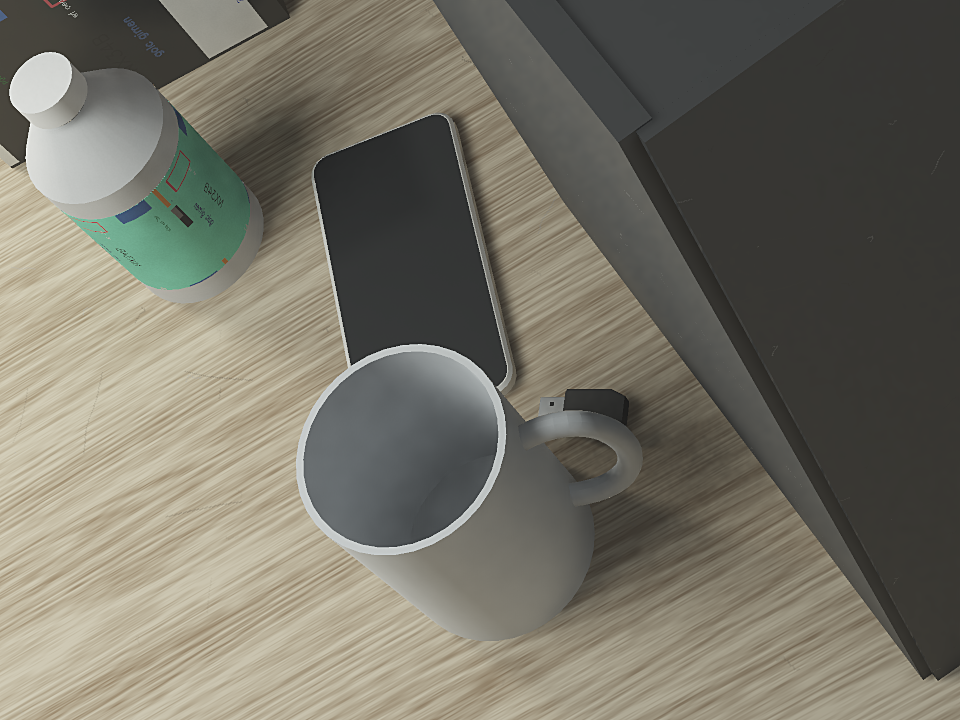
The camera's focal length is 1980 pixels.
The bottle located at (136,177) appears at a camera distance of 85.6 centimetres.
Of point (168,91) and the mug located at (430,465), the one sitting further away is point (168,91).
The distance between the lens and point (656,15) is 41.2 centimetres.
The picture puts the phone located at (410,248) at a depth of 90.4 centimetres.
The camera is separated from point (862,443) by 55.8 centimetres.
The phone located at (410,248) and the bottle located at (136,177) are 12.9 centimetres apart.
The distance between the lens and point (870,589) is 66.3 centimetres.
